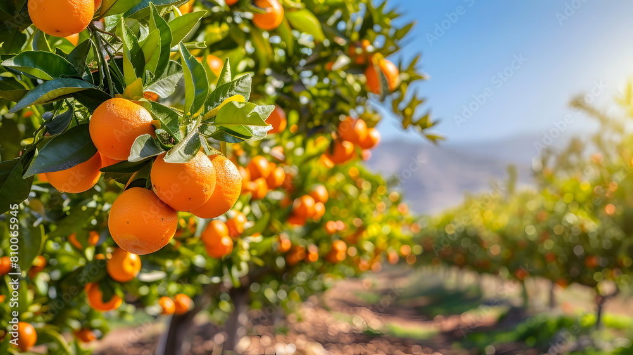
depth to the green leaf located at (52, 92):
44.9 cm
the glossy green leaf located at (64, 151) width (real):
3.8 cm
the cluster of oranges located at (351, 141) or the glossy green leaf located at (64, 151) in front:
the glossy green leaf
the tree trunk located at (237, 317) span across:
9.9 cm
